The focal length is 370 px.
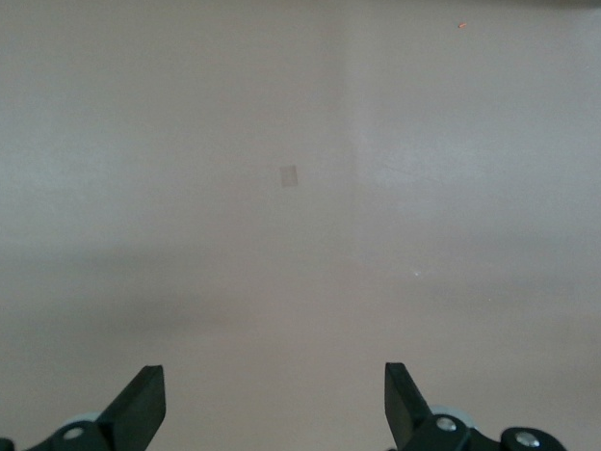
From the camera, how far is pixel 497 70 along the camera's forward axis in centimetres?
55.7

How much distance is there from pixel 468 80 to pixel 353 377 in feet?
1.58

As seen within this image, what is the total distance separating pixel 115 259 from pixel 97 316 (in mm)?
89

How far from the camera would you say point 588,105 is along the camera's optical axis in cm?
57.1

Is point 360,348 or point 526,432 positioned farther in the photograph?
point 360,348

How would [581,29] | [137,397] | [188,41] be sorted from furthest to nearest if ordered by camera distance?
[581,29] > [188,41] > [137,397]

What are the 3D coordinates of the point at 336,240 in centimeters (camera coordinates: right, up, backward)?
(5.4, -2.2, -55.9)

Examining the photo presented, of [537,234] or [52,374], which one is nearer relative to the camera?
[52,374]

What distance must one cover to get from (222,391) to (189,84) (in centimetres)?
45.5

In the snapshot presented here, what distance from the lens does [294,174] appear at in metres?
0.55

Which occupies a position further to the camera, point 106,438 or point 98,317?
point 98,317

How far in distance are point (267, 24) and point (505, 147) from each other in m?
0.40

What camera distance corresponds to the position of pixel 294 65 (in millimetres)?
534

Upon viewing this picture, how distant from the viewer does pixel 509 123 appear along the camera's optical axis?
564 millimetres

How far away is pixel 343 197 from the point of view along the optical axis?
1.819 feet

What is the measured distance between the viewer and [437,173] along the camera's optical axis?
56.2 cm

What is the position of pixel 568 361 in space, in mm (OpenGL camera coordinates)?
(439, -223, -602)

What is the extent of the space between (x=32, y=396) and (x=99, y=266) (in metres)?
0.22

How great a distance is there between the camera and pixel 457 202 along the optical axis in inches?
22.36

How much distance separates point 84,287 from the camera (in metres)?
0.54

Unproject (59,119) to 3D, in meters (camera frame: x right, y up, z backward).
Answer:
(-0.335, 0.148, -0.516)

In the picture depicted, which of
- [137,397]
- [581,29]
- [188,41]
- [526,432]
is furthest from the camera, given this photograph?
[581,29]

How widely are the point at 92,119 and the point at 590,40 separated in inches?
29.20
